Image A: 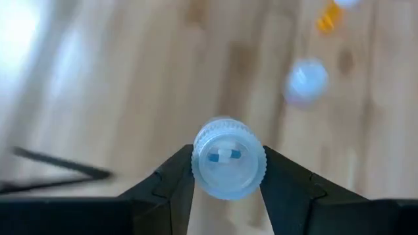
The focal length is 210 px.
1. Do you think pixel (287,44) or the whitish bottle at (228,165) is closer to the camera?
The whitish bottle at (228,165)
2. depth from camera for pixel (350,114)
258 millimeters
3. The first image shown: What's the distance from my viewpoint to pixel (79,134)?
307 millimeters
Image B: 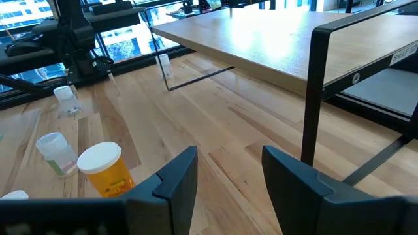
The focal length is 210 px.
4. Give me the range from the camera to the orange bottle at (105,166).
221 millimeters
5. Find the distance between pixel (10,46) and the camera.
849 millimeters
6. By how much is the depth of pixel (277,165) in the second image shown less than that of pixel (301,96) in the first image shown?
142 millimeters
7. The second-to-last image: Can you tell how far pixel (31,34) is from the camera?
353 millimeters
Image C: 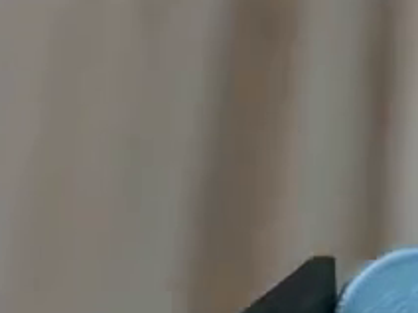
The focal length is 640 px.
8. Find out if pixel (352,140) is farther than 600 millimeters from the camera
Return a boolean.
False
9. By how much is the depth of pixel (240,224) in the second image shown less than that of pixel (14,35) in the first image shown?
145 millimeters
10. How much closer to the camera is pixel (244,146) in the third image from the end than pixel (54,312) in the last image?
203 millimeters
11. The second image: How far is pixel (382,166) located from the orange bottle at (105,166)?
316 millimeters
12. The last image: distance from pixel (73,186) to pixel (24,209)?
25 millimeters
